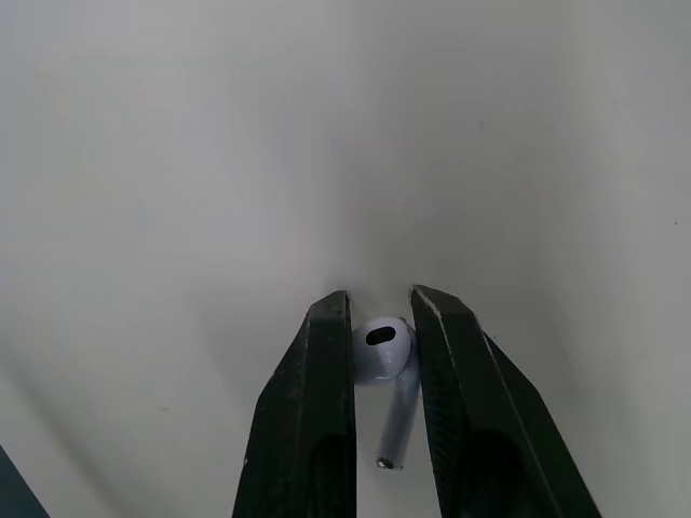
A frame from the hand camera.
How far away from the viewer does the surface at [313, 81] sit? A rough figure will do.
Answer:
About 10 centimeters
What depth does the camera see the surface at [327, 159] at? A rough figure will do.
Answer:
About 10 centimeters
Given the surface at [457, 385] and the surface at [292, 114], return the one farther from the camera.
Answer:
The surface at [292, 114]
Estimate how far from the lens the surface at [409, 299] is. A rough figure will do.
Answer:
About 10 centimeters
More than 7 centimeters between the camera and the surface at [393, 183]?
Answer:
Yes
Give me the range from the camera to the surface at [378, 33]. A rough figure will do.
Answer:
About 9 centimeters
